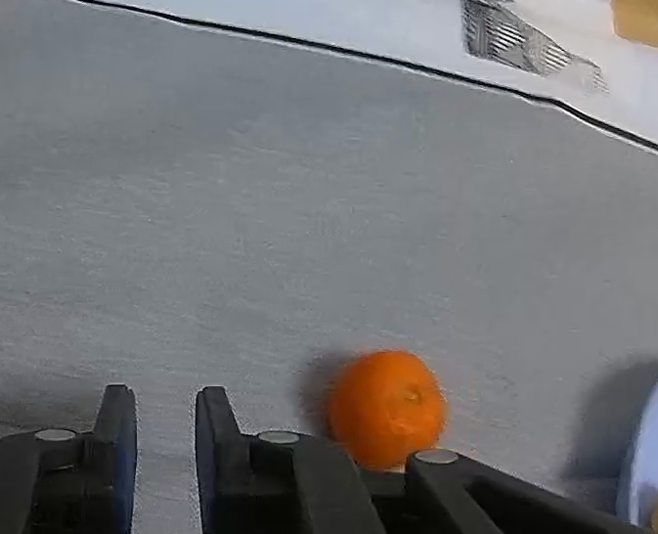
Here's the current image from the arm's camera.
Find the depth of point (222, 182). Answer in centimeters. 26.9 cm
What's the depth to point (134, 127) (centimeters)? 26.2 cm
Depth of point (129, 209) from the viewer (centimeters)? 24.3 cm
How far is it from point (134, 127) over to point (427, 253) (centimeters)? 12.8 cm
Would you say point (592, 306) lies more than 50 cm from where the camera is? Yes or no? no
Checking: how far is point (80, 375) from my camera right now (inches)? 8.0 in
